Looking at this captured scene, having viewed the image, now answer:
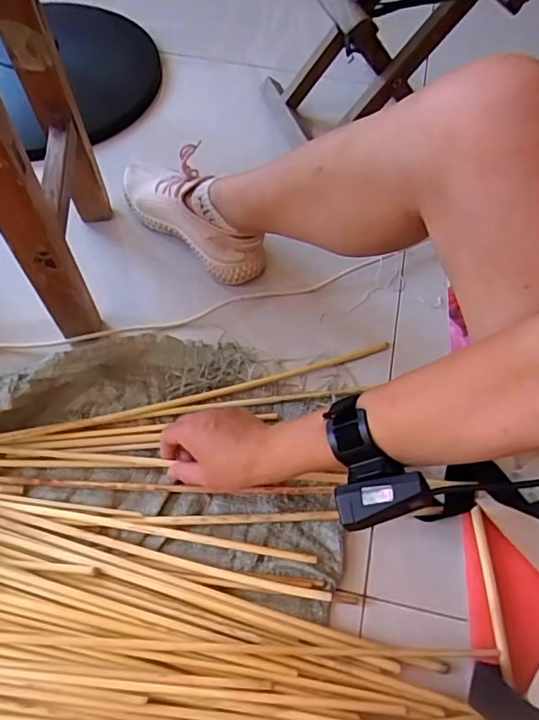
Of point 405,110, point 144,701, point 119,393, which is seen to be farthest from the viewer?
point 119,393

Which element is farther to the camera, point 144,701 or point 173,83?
point 173,83

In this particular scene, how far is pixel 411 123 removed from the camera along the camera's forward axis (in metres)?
0.358

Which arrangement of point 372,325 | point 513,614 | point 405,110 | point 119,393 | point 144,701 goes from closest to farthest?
point 405,110 → point 144,701 → point 513,614 → point 119,393 → point 372,325

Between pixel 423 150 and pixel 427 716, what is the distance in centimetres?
44.6

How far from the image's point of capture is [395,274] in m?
0.700

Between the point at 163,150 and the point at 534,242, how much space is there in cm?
71.5

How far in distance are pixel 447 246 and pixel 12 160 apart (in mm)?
333

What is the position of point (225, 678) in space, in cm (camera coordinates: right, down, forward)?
(-3.6, 25.9, 44.7)

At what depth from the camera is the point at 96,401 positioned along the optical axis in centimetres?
58.3

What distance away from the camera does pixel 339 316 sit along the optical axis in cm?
68.2

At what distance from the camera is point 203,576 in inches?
20.12

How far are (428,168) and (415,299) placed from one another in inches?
13.76

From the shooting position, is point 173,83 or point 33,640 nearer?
point 33,640

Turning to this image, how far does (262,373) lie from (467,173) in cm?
34.5

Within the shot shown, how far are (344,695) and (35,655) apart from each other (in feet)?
0.832

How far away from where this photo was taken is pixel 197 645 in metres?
0.459

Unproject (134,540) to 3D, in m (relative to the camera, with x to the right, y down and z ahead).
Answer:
(-0.130, 0.173, 0.523)

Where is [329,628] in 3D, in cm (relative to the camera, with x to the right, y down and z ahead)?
(5.4, 24.1, 49.0)

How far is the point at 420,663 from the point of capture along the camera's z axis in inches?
19.08

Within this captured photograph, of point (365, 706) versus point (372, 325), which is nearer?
point (365, 706)

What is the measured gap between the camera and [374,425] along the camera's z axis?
0.411 meters

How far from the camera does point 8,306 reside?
92.6 cm
